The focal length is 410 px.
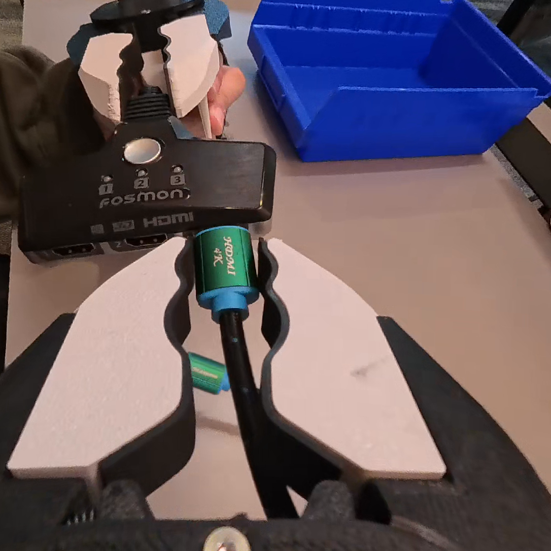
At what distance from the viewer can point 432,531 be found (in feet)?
0.196

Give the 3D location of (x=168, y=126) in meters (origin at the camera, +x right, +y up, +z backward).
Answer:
(-0.044, 0.060, -0.159)

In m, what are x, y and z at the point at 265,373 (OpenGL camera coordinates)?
(-0.003, -0.019, -0.080)

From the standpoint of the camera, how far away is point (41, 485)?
2.27 inches

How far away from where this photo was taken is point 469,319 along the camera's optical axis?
1.351ft

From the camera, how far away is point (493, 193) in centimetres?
53.3

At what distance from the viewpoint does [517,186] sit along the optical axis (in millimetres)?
555

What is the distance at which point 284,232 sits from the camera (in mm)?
409

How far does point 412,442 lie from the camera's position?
7.1 cm

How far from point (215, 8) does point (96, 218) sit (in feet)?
0.555

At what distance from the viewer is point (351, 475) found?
6.6 centimetres

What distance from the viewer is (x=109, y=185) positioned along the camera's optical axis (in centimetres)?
14.2

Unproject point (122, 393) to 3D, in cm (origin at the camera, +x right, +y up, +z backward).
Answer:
(-2.9, -2.2, -7.2)
